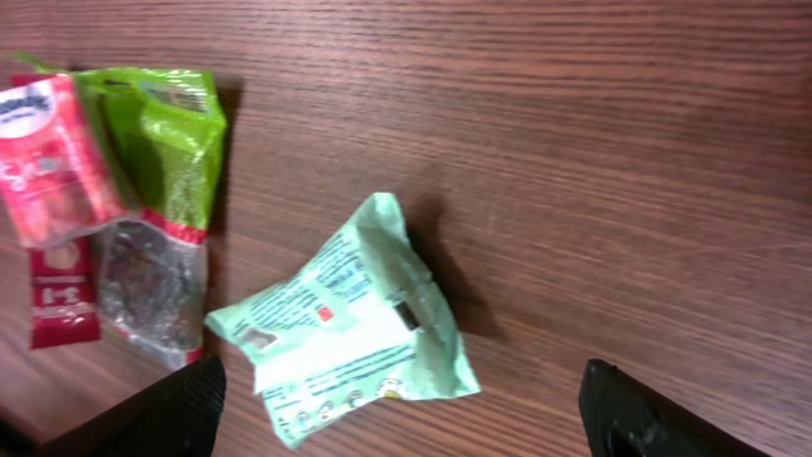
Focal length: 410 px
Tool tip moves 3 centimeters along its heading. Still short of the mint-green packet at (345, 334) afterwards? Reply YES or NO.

YES

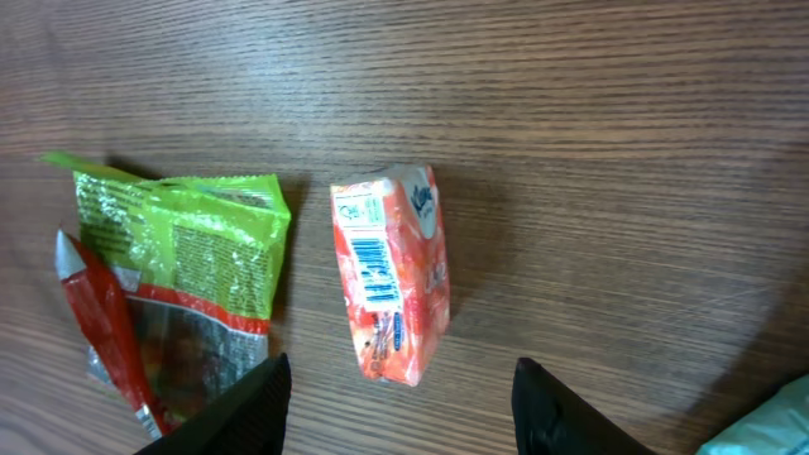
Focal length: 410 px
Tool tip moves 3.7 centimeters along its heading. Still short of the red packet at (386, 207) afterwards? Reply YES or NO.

YES

